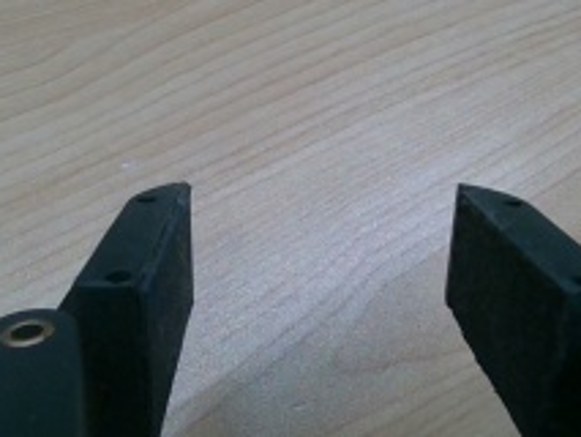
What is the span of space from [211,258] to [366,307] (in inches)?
1.49

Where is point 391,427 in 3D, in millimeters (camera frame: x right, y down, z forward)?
(20, 41, 120)

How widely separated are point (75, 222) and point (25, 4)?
0.316 feet

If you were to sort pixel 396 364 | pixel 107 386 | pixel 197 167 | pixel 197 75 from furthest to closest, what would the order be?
pixel 197 75
pixel 197 167
pixel 396 364
pixel 107 386

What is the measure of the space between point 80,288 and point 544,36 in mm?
180

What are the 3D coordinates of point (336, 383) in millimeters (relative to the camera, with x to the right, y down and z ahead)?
(9, 34, 125)

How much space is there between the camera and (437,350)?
0.427ft

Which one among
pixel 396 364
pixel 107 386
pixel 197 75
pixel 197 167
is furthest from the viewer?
pixel 197 75

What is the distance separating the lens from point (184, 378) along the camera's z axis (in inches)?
4.86

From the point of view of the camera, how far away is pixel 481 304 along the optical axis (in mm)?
92

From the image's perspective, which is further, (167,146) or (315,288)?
(167,146)

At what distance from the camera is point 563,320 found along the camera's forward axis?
7.1 cm

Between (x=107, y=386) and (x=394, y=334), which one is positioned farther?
(x=394, y=334)

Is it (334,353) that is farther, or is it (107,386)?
(334,353)

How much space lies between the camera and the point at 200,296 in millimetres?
134

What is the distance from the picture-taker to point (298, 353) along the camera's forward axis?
0.420ft

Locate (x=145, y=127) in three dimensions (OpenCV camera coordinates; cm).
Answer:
(-4.1, -2.6, 16.3)

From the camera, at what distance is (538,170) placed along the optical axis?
0.16 m

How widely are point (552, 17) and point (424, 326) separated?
0.13 m

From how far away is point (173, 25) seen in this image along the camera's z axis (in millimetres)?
190

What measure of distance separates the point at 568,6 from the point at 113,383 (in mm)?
203

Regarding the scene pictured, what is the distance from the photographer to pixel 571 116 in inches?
6.89

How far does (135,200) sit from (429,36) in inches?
5.30
